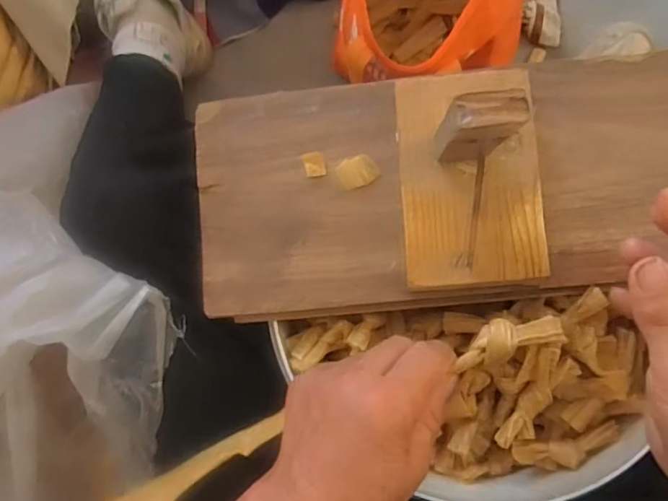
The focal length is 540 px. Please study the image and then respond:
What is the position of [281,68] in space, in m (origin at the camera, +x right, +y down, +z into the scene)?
(-0.075, -0.259, 0.776)

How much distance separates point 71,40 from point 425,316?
55.8 centimetres

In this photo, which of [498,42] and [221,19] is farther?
[221,19]

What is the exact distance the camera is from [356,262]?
0.377 meters

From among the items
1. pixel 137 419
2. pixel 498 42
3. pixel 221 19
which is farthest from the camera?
pixel 221 19

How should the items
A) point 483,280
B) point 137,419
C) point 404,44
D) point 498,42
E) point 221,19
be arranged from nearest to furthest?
point 483,280 → point 137,419 → point 498,42 → point 404,44 → point 221,19

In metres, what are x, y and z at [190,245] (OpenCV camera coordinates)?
(-0.111, -0.004, 0.419)

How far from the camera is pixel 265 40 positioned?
29.74 inches

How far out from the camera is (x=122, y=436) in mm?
395

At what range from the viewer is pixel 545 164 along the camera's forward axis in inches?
14.35

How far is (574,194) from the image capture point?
36.7 cm

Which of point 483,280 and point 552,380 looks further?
point 552,380

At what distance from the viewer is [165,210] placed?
418mm

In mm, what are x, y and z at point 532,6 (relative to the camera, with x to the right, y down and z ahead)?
(253, -310, 691)

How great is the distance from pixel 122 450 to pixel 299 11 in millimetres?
595

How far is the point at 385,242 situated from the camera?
0.377 metres

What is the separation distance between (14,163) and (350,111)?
27.1 centimetres

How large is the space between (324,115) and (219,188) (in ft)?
0.302

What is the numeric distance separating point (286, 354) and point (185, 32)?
470mm

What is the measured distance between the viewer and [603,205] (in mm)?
367

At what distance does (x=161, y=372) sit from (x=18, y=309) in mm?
100

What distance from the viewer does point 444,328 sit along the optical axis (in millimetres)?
399
